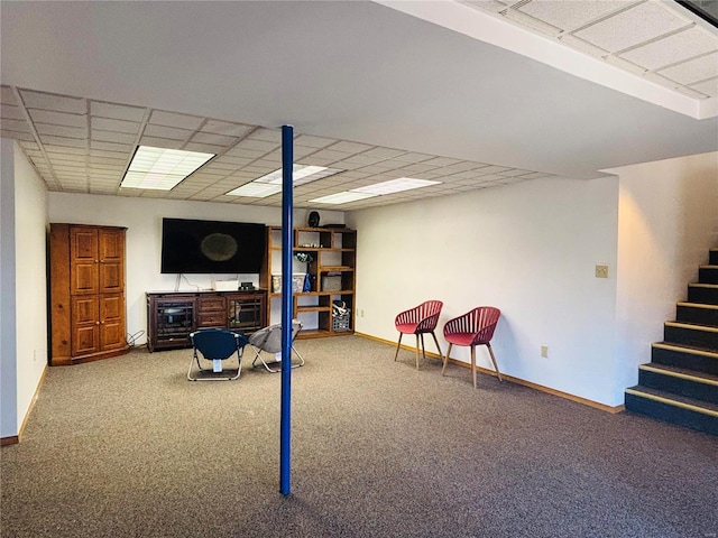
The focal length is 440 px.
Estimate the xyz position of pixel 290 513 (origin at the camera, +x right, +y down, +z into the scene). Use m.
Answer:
(-0.40, 1.41, 2.55)

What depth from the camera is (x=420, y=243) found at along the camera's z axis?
673 cm

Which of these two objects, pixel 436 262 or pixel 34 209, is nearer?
pixel 34 209

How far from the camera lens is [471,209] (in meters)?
5.85

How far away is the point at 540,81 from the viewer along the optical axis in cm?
204

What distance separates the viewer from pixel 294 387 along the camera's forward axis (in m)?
4.91

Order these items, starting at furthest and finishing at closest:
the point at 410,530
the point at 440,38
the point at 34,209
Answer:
the point at 34,209
the point at 410,530
the point at 440,38

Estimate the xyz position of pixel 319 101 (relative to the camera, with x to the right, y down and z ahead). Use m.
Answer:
(-0.21, -0.88, 2.33)

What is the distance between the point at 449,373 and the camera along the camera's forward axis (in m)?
5.54

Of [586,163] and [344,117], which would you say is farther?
[586,163]

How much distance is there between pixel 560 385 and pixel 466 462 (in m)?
2.12

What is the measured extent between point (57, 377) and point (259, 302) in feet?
9.65

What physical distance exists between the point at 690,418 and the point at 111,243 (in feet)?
22.5

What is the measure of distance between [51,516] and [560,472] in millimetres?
3181

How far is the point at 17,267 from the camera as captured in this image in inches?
137

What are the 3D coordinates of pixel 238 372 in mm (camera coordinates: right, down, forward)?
(-1464, 1260, 5371)

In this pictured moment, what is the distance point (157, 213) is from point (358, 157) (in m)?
4.36

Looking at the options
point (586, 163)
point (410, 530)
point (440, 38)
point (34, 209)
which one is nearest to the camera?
point (440, 38)

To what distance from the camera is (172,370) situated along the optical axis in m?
5.53

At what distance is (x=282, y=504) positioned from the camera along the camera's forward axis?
2.64 meters

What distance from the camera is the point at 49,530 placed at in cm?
237

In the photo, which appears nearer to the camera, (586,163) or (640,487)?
(640,487)

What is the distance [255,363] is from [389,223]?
314 cm
